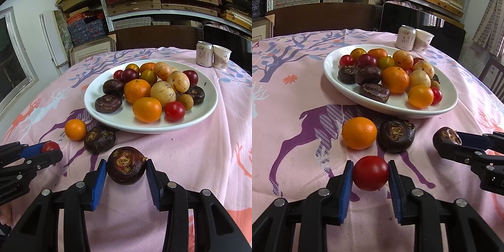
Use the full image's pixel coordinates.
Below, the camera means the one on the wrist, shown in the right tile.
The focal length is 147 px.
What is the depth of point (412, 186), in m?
0.086
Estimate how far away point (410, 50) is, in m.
0.468
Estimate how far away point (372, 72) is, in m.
0.201
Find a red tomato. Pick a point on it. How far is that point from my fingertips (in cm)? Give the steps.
Where the fingertips would meet: at (369, 166), depth ≈ 13.1 cm
Red tomato: at (371, 173), depth ≈ 10.5 cm
Forward = object depth - fingertip depth = 10.5 - 13.1 = -2.6 cm
Right of the fingertips ≈ 0.1 cm
Down from the fingertips ≈ -0.2 cm
Total distance = sqrt(forward^2 + right^2 + down^2) = sqrt((-2.6)^2 + 0.1^2 + (-0.2)^2) = 2.6 cm
